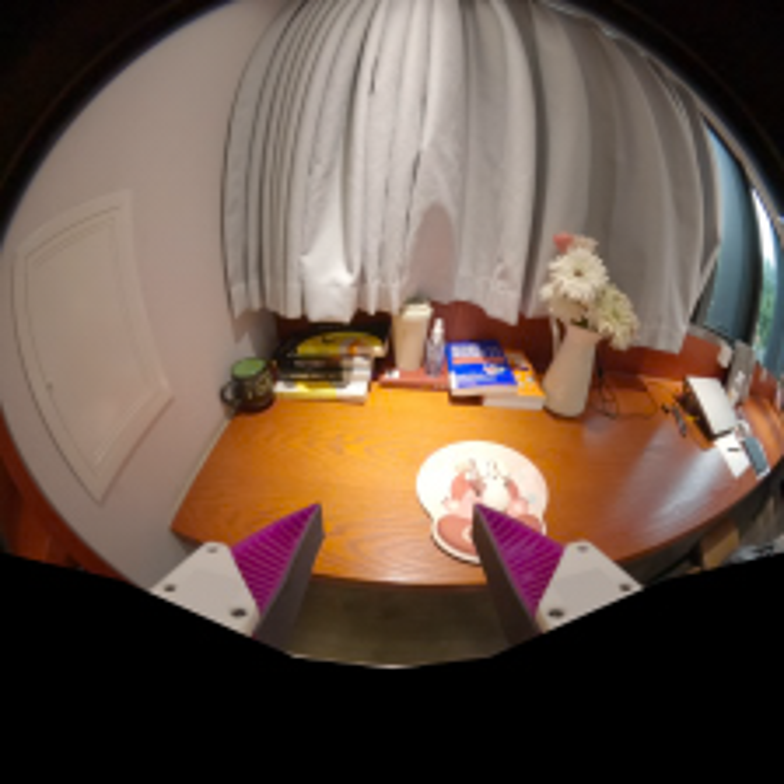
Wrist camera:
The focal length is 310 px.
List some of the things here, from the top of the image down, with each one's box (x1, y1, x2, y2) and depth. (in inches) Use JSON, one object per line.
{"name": "white flower", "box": [570, 234, 598, 252], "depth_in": 17.9}
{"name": "white flower", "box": [550, 248, 609, 304], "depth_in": 17.6}
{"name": "white flower", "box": [588, 284, 640, 350], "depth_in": 17.6}
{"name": "white flower", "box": [546, 294, 588, 322], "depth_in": 19.8}
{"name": "clear plastic bottle", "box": [427, 318, 444, 374], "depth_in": 26.0}
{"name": "white flower vase", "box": [542, 322, 602, 416], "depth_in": 23.4}
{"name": "stack of books", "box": [273, 326, 388, 402], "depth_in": 26.8}
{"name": "blue book", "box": [444, 340, 518, 396], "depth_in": 27.5}
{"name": "stack of books", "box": [444, 340, 546, 410], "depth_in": 26.4}
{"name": "black cable", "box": [592, 350, 662, 420], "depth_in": 25.9}
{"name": "dark green mug", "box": [220, 357, 273, 413], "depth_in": 23.1}
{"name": "white cartoon placemat", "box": [416, 441, 550, 564], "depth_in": 19.9}

